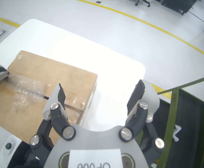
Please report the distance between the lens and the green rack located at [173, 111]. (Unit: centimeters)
roughly 52.9 centimeters
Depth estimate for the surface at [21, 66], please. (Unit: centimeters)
roughly 24.9 centimeters
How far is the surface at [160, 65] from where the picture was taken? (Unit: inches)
roughly 47.3 inches
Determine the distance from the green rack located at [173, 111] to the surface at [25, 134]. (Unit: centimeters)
roughly 83.6 centimeters
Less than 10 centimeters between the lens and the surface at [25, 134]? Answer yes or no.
no
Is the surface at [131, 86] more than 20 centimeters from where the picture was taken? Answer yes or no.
yes
